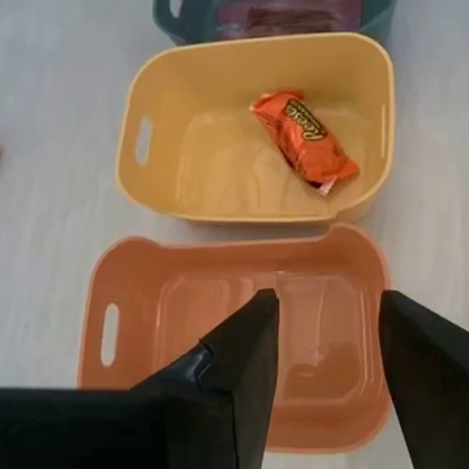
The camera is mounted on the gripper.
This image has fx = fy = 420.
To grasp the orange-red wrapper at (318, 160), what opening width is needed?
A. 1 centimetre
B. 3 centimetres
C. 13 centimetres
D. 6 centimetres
B

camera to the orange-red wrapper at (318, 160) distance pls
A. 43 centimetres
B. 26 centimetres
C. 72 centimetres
B

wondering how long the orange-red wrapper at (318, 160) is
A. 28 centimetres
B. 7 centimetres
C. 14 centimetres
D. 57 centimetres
B

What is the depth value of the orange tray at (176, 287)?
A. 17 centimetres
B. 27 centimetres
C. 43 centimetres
B

